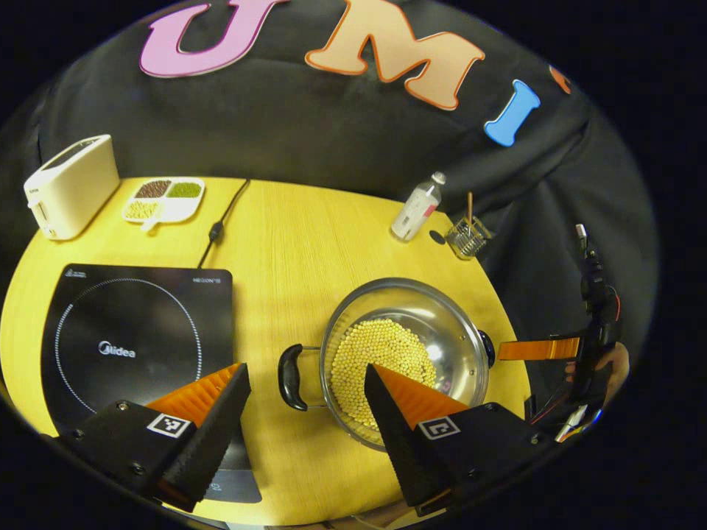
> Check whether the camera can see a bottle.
Yes
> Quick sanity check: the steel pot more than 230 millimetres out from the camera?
Yes
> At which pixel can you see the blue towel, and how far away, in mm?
This photo doesn't show any blue towel.
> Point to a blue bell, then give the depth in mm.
I can't tell, because I don't see any blue bell.
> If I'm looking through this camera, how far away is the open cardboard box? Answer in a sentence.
No open cardboard box in view, so I can't say.
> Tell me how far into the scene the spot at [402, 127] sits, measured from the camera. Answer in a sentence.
The camera sees the spot at [402, 127] at a depth of 437 millimetres.
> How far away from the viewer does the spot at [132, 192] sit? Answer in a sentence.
The scene depth at the spot at [132, 192] is 320 millimetres.
